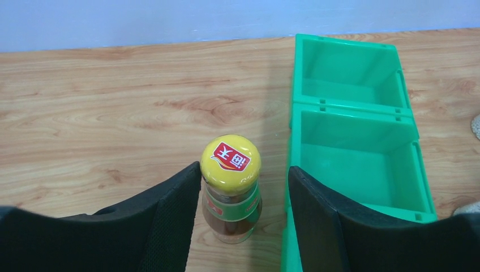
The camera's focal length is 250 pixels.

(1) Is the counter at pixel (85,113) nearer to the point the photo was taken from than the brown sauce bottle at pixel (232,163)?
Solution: No.
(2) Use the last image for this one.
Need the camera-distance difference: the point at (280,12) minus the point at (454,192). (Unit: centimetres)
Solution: 8.5
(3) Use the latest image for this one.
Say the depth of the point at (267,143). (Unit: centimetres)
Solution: 34.8
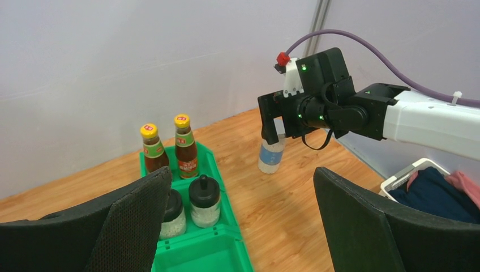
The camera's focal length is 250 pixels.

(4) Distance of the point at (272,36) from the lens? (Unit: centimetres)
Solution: 71.7
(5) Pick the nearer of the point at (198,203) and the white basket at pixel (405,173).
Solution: point at (198,203)
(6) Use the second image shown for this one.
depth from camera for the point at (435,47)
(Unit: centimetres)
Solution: 55.5
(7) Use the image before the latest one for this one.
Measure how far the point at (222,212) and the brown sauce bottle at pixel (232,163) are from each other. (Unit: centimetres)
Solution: 5.0
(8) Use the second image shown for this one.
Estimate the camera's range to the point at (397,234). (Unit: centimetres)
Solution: 7.2
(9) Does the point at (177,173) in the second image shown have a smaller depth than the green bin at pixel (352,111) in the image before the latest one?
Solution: No.
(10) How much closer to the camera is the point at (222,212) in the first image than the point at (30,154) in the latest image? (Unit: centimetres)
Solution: 36.2
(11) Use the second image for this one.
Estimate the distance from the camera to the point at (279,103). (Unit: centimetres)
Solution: 47.7
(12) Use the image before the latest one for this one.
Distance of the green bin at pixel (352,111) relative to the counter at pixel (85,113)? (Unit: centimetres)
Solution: 36.9
